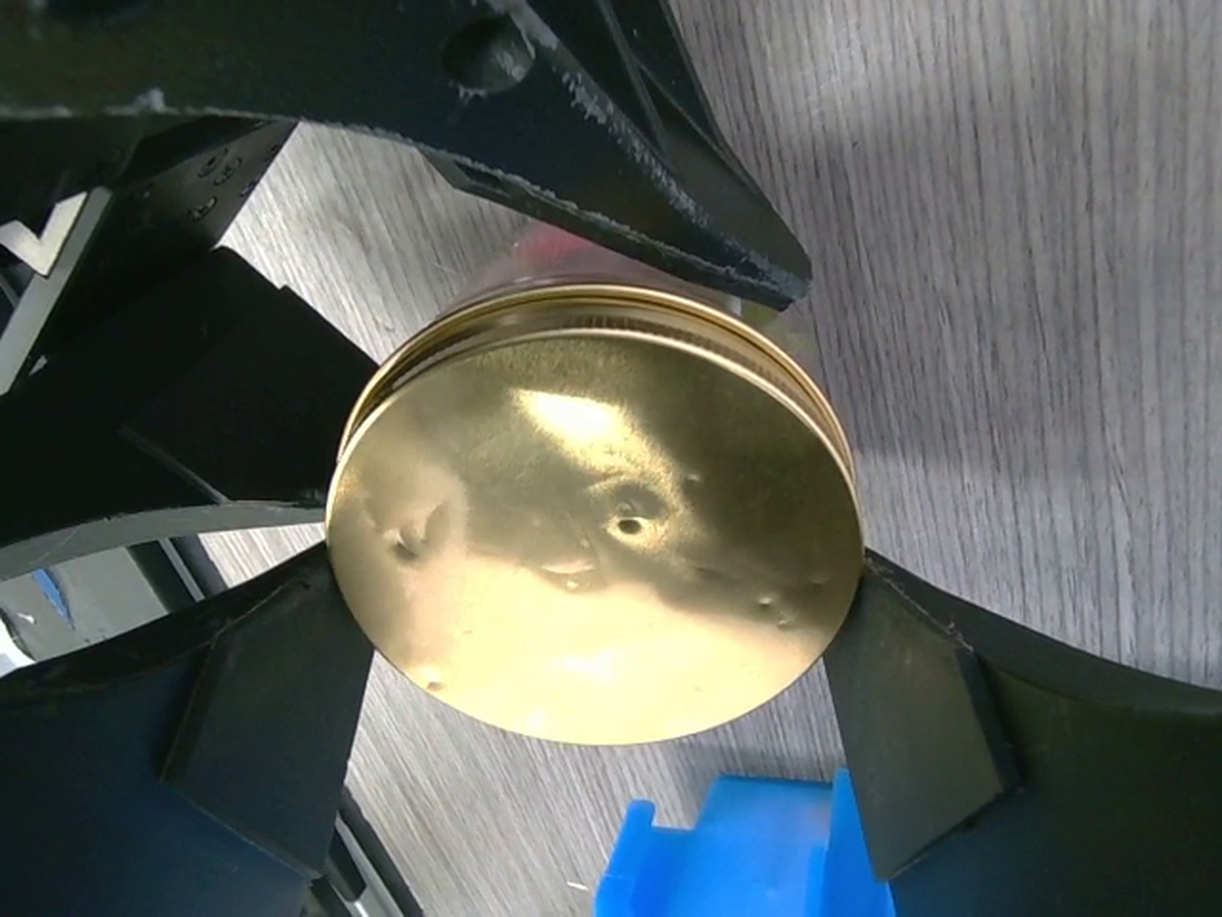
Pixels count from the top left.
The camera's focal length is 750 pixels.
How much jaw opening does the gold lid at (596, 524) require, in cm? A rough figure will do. 8
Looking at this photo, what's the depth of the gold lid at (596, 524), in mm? 109
